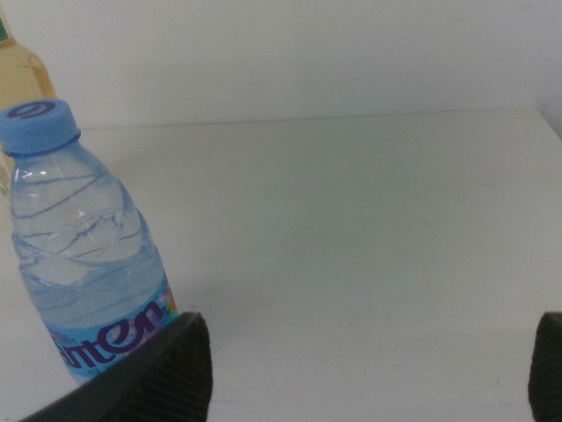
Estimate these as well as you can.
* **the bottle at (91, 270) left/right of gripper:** Left
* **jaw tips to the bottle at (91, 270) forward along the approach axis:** 13 cm
